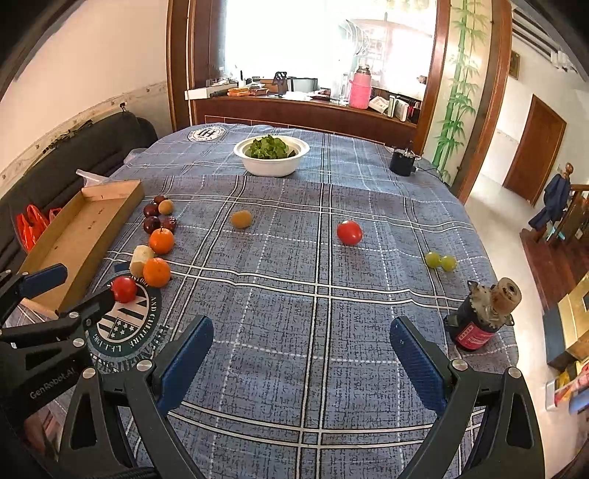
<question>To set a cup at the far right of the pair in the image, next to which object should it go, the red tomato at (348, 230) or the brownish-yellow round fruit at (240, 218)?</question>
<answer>the red tomato</answer>
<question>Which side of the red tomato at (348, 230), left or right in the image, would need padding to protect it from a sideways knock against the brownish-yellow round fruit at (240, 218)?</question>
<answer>left</answer>
